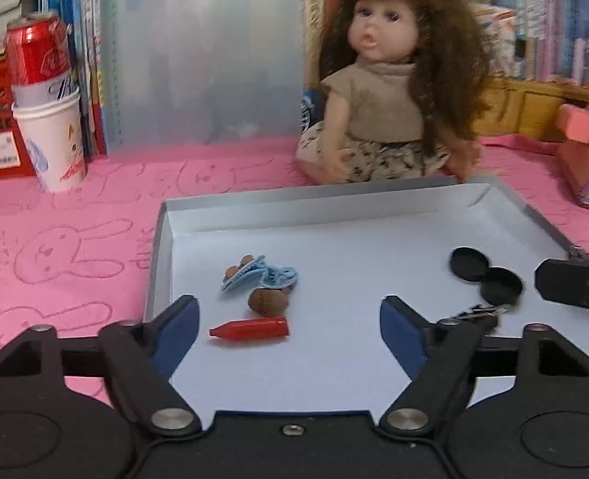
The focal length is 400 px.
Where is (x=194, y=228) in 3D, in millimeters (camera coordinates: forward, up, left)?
(310, 8, 79)

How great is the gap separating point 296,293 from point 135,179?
9.14 inches

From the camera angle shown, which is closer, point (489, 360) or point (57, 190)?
point (489, 360)

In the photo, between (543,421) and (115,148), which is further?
(115,148)

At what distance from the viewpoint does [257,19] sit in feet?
1.28

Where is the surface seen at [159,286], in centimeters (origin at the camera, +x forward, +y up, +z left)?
(23.7, -3.0, 8.3)

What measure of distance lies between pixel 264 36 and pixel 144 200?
220 millimetres

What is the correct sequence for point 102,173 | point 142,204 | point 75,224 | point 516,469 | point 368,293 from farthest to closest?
point 102,173
point 142,204
point 75,224
point 368,293
point 516,469

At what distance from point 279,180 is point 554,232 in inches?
10.35

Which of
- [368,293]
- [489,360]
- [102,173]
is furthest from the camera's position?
[102,173]

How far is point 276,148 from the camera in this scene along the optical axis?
0.45 m

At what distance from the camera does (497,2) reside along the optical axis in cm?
44.7

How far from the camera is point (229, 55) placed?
0.41m

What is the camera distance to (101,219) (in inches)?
13.09

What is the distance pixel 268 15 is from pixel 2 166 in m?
0.37

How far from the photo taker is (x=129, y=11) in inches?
14.17

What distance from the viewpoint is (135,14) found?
0.36 m

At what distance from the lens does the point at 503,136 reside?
0.49 metres

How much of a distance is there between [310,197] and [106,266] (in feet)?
0.56

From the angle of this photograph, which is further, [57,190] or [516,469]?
[57,190]

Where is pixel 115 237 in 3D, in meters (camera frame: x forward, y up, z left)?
(0.312, 0.000, 0.149)

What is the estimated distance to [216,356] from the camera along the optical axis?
221mm

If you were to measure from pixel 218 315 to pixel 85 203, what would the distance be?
0.680 ft
